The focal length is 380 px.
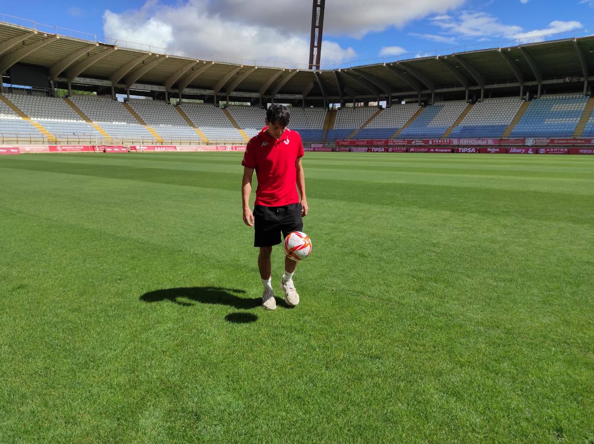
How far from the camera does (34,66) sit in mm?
47969

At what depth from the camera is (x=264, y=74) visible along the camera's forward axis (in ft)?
194

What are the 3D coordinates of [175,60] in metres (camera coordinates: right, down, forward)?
(-16.04, -21.36, 50.28)

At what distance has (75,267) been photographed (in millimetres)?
5023

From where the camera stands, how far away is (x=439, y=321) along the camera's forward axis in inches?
141

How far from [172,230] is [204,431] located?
5273 millimetres

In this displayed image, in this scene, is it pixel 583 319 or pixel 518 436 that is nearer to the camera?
pixel 518 436

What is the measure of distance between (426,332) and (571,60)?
55077mm

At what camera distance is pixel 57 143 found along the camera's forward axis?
141ft

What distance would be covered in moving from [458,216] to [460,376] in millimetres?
6267

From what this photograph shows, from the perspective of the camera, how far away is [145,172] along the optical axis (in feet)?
59.0

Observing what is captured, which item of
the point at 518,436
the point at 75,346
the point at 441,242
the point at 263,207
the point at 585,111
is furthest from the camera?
the point at 585,111

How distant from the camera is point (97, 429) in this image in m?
2.25

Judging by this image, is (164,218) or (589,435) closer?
(589,435)

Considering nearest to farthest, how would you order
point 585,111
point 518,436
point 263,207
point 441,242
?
1. point 518,436
2. point 263,207
3. point 441,242
4. point 585,111

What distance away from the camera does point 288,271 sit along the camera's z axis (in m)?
4.02

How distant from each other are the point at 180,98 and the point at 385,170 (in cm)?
5127

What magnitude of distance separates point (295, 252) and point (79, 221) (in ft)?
19.4

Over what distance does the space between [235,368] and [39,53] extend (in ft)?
179

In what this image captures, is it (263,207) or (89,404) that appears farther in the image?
(263,207)

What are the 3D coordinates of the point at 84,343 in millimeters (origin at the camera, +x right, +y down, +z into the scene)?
(-1774, 1010, 3166)

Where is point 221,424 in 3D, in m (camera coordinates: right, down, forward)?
(-0.46, 1.23, 2.31)

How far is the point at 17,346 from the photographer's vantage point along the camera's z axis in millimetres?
3123
